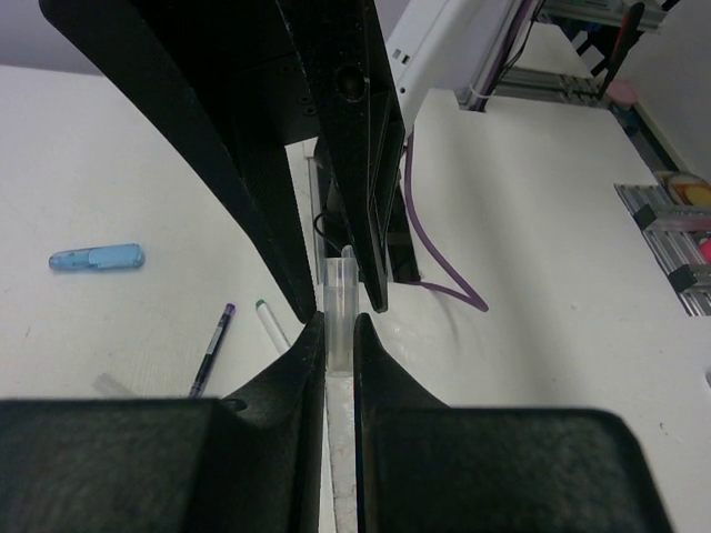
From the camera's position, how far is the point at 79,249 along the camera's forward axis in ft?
1.46

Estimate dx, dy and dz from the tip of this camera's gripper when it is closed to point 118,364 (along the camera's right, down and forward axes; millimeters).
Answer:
(-217, 63, 248)

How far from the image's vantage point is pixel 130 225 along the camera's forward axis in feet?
1.58

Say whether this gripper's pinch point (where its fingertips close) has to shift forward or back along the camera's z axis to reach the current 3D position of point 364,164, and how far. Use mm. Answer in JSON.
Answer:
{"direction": "back", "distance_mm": 20}

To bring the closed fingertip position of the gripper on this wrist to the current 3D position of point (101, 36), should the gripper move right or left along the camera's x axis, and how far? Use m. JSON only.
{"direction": "left", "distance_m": 0.054}

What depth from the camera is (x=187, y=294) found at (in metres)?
0.45

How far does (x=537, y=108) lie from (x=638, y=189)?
232 mm

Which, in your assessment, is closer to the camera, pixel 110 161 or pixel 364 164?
pixel 364 164

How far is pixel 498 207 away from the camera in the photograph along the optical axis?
625 mm

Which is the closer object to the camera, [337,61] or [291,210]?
[337,61]

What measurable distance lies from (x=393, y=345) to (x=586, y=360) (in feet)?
1.59

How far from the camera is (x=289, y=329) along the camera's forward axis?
0.45 m

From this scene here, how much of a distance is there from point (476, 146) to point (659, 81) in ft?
8.26

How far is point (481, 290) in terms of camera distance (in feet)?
1.75

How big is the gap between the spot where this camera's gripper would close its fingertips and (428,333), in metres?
0.35

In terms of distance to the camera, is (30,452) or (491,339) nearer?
(30,452)

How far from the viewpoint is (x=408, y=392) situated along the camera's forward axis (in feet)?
0.28

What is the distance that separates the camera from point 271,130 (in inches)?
6.34

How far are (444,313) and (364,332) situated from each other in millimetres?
389

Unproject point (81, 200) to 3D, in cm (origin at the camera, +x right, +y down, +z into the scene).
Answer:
(-31.9, -7.9, 48.7)

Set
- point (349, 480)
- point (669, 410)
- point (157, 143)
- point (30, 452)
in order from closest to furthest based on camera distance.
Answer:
point (30, 452) < point (349, 480) < point (669, 410) < point (157, 143)

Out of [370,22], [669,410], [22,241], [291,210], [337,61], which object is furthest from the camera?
[669,410]

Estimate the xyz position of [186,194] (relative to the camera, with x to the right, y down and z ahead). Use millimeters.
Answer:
(-213, -91, 522)

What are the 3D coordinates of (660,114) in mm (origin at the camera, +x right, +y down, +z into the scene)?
(1735, -901, 2492)

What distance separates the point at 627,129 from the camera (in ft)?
8.28

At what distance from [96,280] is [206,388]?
0.16 meters

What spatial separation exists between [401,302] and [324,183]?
0.19 meters
